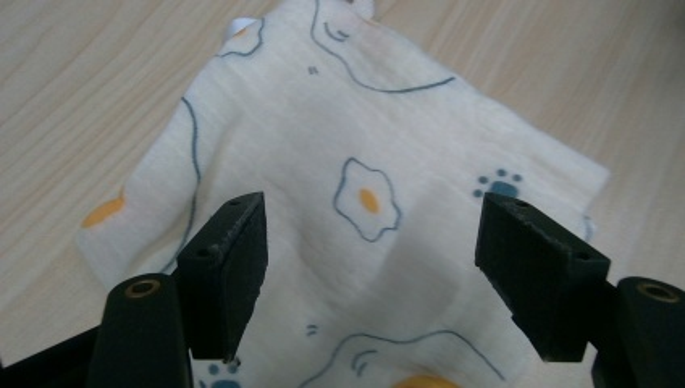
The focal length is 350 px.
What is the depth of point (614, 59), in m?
0.171
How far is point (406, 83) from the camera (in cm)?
14.3
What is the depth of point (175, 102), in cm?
15.6
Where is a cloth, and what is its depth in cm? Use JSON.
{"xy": [323, 118], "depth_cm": 14.1}
